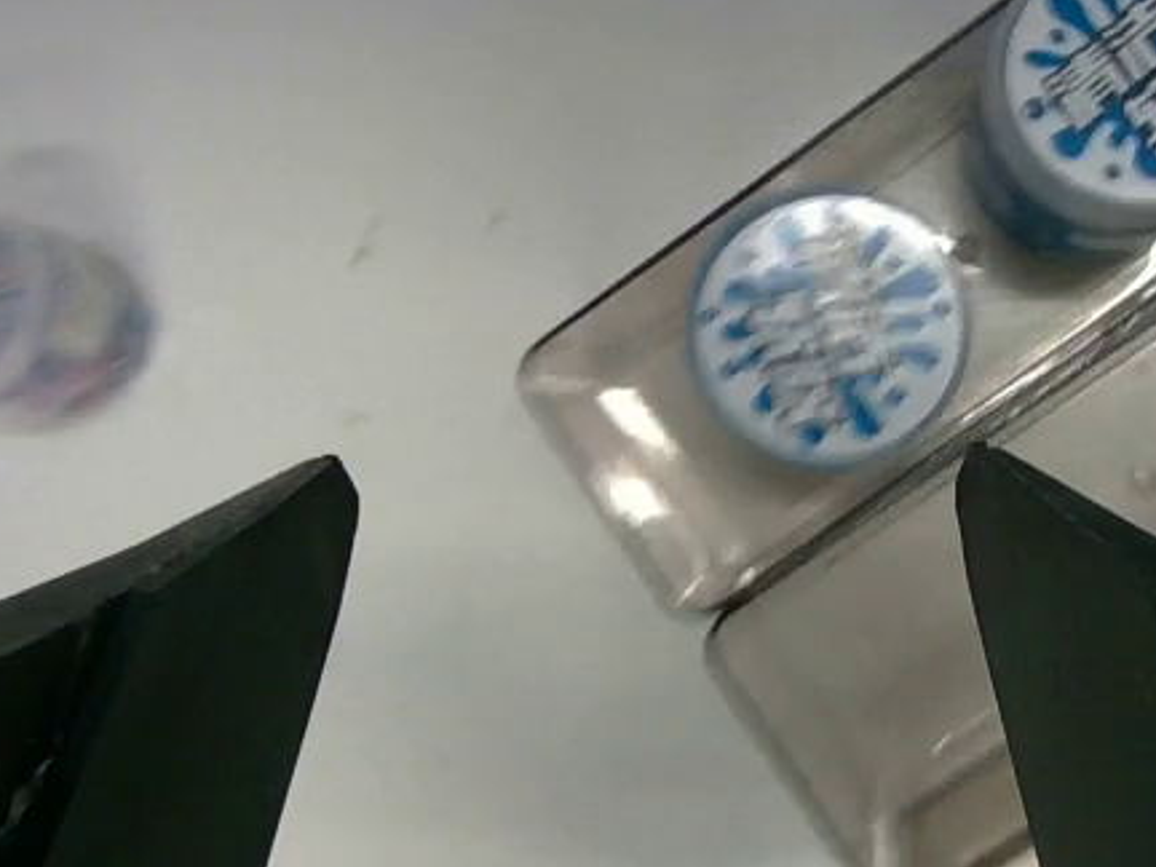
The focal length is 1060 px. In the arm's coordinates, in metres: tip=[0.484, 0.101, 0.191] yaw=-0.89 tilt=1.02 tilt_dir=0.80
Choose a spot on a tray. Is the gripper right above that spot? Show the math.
Tray: at (713, 517)
Spot straight below the gripper: (778, 480)
Gap right in the image ≈ -0.019 m
Gap up in the image ≈ -0.011 m
Image right, in the arm's axes = (cos(yaw), sin(yaw)) = (cos(-0.89), sin(-0.89)) = (0.629, -0.777)
Image up, in the arm's axes = (-sin(yaw), cos(yaw)) = (0.777, 0.629)
Move = gap right · image right + gap up · image up = -0.019 · (0.629, -0.777) + (-0.011) · (0.777, 0.629) = (-0.020, 0.008) m
Target = tip + move = (0.484, 0.101) + (-0.020, 0.008) = (0.464, 0.109) m
Distance to move = √((-0.020)² + 0.008²) = 0.022 m
Lined up (within 0.02 m)? 0.022 ≥ 0.02, so no
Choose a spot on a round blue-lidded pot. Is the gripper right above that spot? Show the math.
Round blue-lidded pot: at (830, 303)
Spot straight below the gripper: (778, 480)
Gap right in the image ≈ 0.021 m
Gap up in the image ≈ 0.037 m
Image right, in the arm's axes = (cos(yaw), sin(yaw)) = (cos(-0.89), sin(-0.89)) = (0.629, -0.777)
Image up, in the arm's axes = (-sin(yaw), cos(yaw)) = (0.777, 0.629)
Move = gap right · image right + gap up · image up = 0.021 · (0.629, -0.777) + 0.037 · (0.777, 0.629) = (0.042, 0.007) m
Target = tip + move = (0.484, 0.101) + (0.042, 0.007) = (0.526, 0.108) m
Distance to move = √(0.042² + 0.007²) = 0.043 m
Lined up (within 0.02 m)? 0.043 ≥ 0.02, so no
